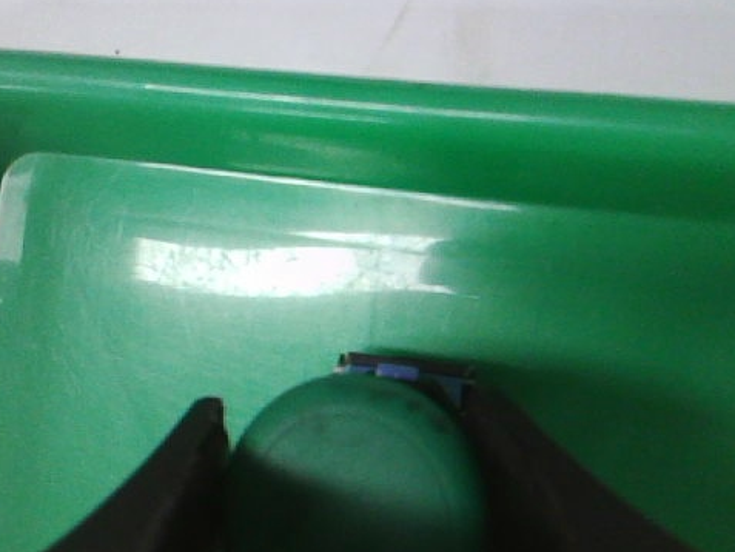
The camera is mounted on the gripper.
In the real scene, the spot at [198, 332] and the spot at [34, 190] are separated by 60 millimeters, point to point.
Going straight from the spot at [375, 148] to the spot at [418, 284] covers 36 millimeters.
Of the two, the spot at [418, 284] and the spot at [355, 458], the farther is the spot at [418, 284].
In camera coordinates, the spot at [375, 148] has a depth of 171 millimeters.
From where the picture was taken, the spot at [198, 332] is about 196 millimeters away.
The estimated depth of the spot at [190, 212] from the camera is 197 millimeters.
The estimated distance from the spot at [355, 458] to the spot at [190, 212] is 111 millimeters.
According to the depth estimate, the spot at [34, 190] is 203 millimeters from the camera.
